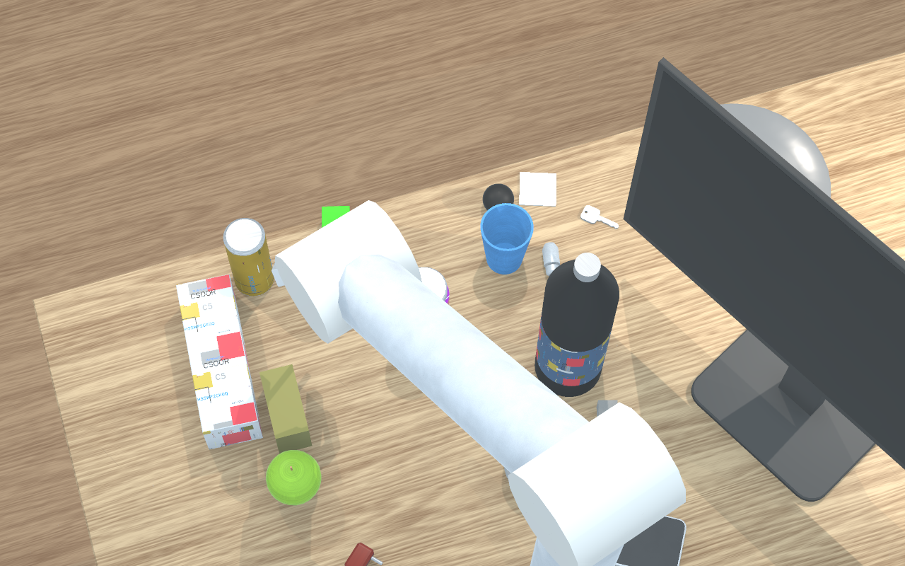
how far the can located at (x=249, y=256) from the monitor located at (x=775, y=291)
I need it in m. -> 0.7
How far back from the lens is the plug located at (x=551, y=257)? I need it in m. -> 2.2
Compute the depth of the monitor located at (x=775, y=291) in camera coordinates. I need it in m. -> 2.0
